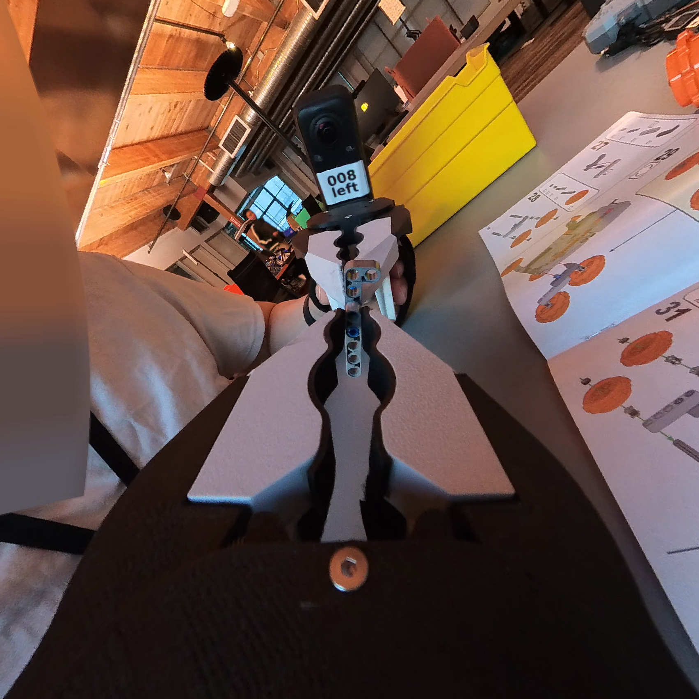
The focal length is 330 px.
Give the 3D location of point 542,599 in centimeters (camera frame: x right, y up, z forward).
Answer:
(2.7, -3.5, 4.8)

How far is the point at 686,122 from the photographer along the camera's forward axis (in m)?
0.175

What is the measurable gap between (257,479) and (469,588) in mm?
42

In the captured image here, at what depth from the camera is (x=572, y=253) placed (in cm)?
16.2

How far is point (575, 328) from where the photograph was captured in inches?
5.79

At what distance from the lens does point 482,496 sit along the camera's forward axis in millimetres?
65

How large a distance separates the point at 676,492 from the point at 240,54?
3.203 metres

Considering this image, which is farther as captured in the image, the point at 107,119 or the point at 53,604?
the point at 107,119

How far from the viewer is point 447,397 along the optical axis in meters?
0.087

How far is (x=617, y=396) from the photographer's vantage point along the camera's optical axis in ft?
0.379

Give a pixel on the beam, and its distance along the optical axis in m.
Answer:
(353, 356), 0.146 m

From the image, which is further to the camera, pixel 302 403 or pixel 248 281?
pixel 248 281

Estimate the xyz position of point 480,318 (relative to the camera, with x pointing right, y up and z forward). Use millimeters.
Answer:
(87, 21, 217)

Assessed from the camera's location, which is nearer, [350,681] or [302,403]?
[350,681]

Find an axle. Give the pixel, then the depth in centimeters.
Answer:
(694, 68), 16.3 centimeters

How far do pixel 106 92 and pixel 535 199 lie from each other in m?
3.480

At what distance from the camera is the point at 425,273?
0.340 metres

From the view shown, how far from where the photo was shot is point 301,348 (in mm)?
106

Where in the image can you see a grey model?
(651,0)

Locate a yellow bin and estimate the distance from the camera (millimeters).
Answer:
[451, 149], 333 millimeters

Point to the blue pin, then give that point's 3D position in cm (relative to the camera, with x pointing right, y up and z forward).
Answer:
(352, 332), at (0.1, 0.8, 14.1)

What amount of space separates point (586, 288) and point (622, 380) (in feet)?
0.160
